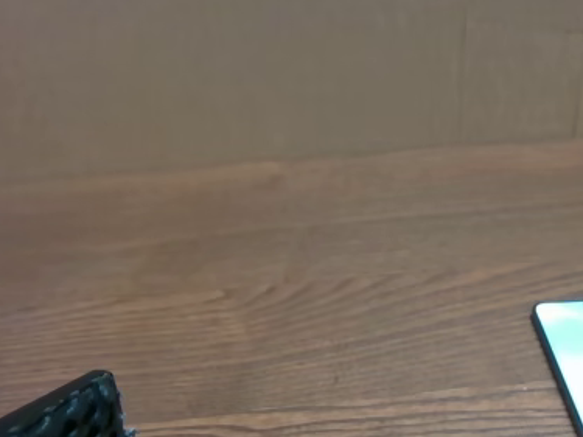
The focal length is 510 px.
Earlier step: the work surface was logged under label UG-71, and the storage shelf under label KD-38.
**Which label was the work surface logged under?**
UG-71

**Can you tell how far the surface at (261, 139) is from the camera? Roughly is fine.**
62 cm.

**Quick one: depth of the surface at (137, 109)? Roughly is fine.**
61 cm.

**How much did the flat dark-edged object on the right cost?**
Can't tell from the photo.

**What's the range from the camera to the brown board wall @ (335, 48)? Roughly is fine.**
56 cm.

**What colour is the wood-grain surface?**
Brown

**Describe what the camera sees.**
A brown wood-grain surface fills most of the view, with a plain brown upright surface behind it. A flat object with a dark edge and a pale, shiny top is partly in view at the right. A dark gripper tip pokes in at the lower left corner.

